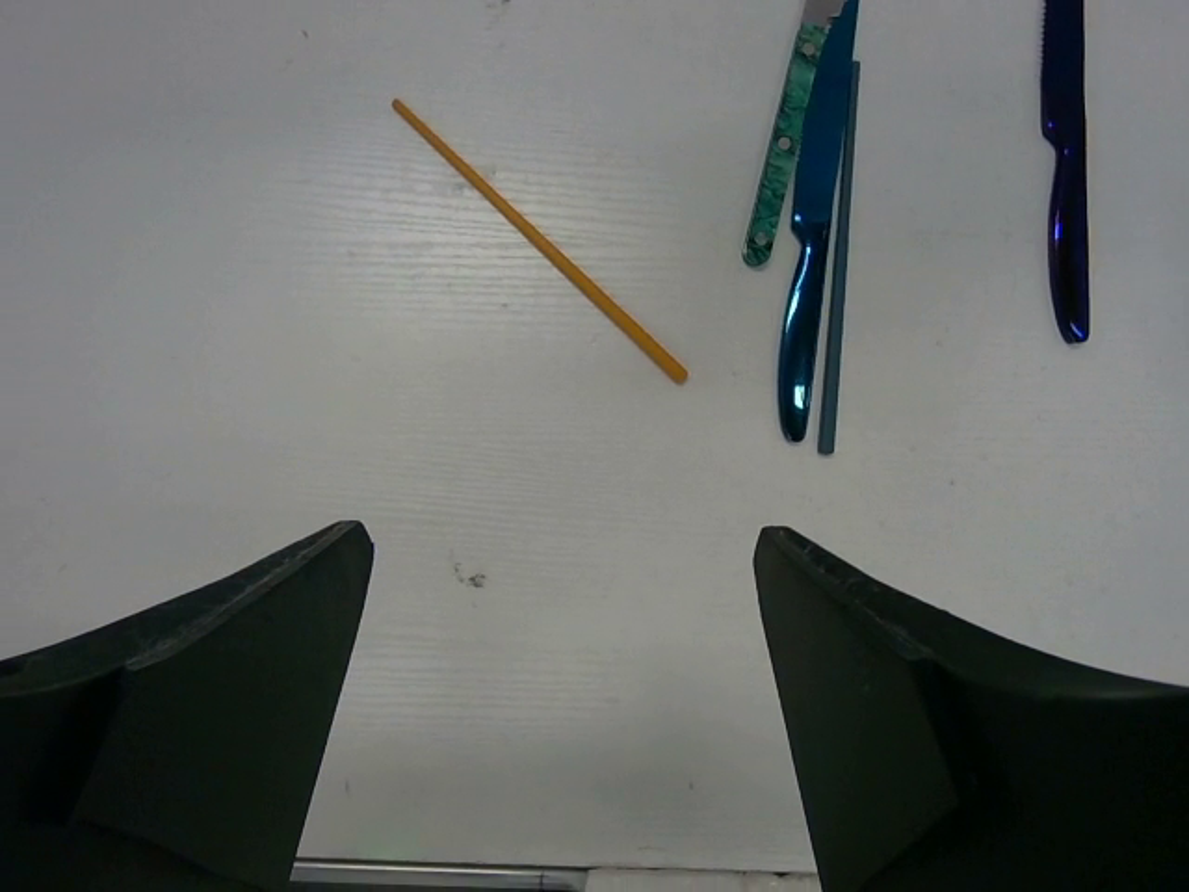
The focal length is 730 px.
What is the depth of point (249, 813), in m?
0.100
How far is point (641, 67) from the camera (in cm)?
33.8
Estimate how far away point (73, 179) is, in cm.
33.3
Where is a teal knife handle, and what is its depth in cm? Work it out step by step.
Location: (803, 316)
Endpoints: (789, 439), (811, 224)
Size in the image = sqrt((811 - 789)^2 + (439 - 224)^2) = 216 px
Physical size: about 10.1 cm
Depth = focal length * physical size / size in the image = 730 * 10.1 / 216 = 34.1 cm
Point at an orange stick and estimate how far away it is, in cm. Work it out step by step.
Location: (567, 268)
Endpoints: (394, 99), (684, 379)
Size in the image = sqrt((684 - 394)^2 + (379 - 99)^2) = 403 px
Physical size: about 18.7 cm
Depth = focal length * physical size / size in the image = 730 * 18.7 / 403 = 33.9 cm
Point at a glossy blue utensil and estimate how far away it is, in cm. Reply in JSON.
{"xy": [827, 106], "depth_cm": 33.7}
